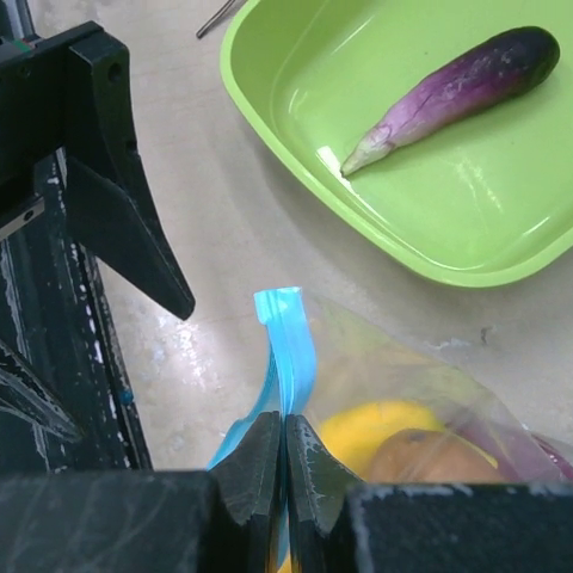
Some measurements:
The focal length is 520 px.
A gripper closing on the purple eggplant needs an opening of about 1.5in.
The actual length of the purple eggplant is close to 5.8in.
